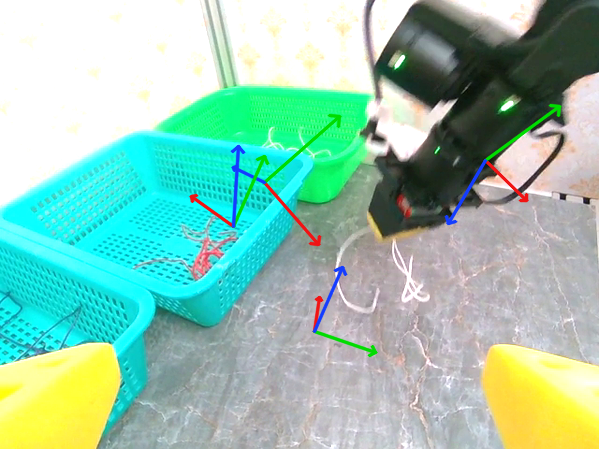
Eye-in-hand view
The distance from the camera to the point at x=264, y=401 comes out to 34 centimetres.
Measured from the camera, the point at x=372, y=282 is 44 centimetres away.
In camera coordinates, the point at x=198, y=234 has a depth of 54 centimetres.
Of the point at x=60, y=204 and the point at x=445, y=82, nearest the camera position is the point at x=445, y=82.
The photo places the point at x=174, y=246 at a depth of 53 centimetres.
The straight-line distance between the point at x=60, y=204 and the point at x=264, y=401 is 41 centimetres.
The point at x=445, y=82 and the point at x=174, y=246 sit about 41 centimetres from each other.
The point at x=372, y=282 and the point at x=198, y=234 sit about 26 centimetres from each other.
